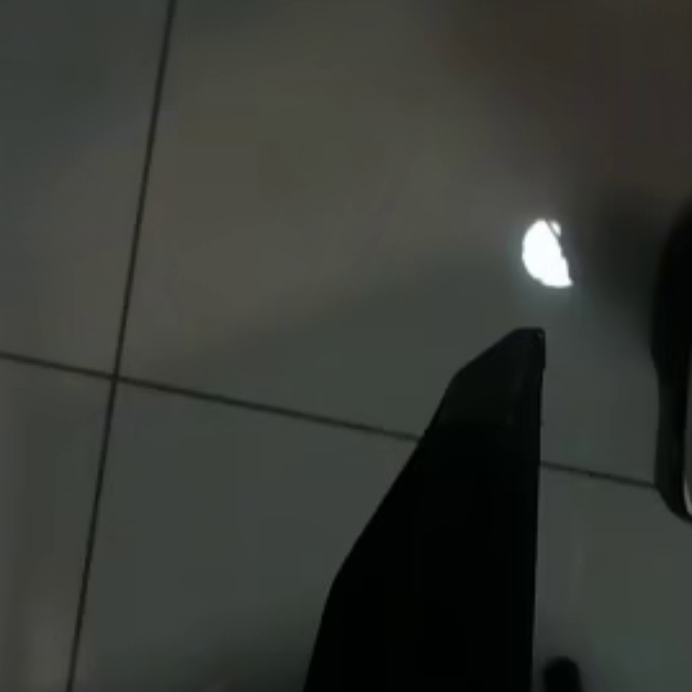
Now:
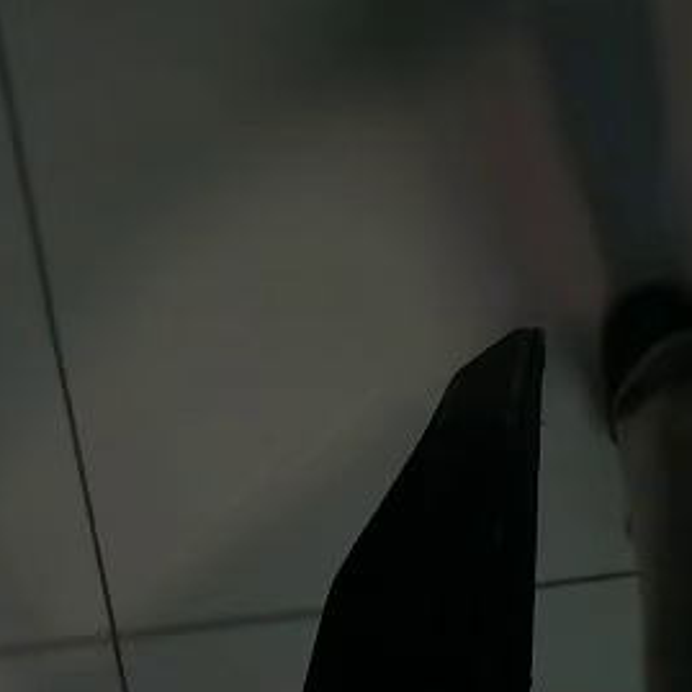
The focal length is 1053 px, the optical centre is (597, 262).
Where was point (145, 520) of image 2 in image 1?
[183, 276]
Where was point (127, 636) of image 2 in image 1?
[128, 381]
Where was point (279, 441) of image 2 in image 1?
[337, 241]
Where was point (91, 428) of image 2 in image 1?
[163, 167]
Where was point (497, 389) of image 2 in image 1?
on the gripper
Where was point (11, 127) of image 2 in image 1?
out of view
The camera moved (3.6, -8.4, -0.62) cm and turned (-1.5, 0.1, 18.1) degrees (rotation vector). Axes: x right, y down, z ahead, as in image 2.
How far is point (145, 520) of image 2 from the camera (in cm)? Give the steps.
Same point in image 1: (183, 276)
Lens distortion: small
With the camera's turn undone = (183, 276) rotated by (1.5, -0.1, -18.1) degrees = (202, 377)
Shift in y = 377 − 520 = -143 px
Pixels from centre = 377 − 262 = 115 px
Depth = (focal length × move down − pixels from centre × move ahead) ÷ shift = (1053 × (-8.4) − 115 × (-0.62)) ÷ (-143) = (-8845.2 − (-71.3)) ÷ (-143) = -8773.9 ÷ (-143) = 61.4 cm
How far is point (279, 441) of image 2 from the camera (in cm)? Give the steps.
Same point in image 1: (337, 241)
Lens distortion: small
With the camera's turn undone = (337, 241) rotated by (1.5, -0.1, -18.1) degrees = (337, 296)
Shift in y = 296 − 441 = -145 px
Pixels from centre = 296 − 262 = 34 px
Depth = (focal length × move down − pixels from centre × move ahead) ÷ shift = (1053 × (-8.4) − 34 × (-0.62)) ÷ (-145) = (-8845.2 − (-21.08)) ÷ (-145) = -8824.12 ÷ (-145) = 60.9 cm
